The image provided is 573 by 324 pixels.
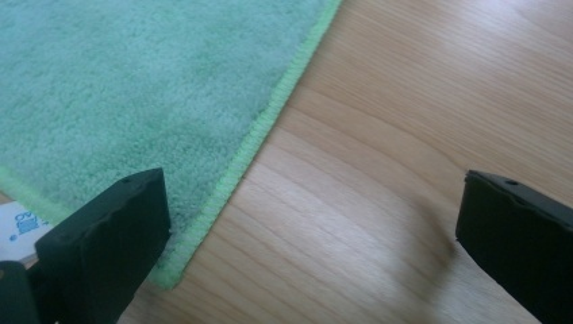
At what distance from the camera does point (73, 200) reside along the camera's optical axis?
0.311ft

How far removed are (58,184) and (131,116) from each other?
34mm

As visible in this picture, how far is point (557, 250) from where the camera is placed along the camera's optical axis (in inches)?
2.29

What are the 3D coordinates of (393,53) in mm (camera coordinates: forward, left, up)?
(132, -49, 49)

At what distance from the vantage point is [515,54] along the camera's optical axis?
0.445ft

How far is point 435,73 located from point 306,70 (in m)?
0.057

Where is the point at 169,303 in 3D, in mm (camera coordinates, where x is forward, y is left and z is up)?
(89, 35, -43)

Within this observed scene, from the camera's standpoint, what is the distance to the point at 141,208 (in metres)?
0.070

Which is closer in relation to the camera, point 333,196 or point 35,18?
point 333,196

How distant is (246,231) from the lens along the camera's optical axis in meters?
0.098

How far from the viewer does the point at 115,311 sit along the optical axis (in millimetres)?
62

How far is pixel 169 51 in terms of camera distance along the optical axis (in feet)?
0.415

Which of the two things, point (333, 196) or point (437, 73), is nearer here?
point (333, 196)

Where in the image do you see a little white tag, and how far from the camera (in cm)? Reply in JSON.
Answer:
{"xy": [19, 224], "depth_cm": 9.6}

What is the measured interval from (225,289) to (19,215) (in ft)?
0.240

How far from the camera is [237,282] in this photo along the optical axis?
3.61 inches

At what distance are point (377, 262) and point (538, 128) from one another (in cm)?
9.0

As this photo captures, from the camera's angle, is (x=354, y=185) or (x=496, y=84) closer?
(x=354, y=185)
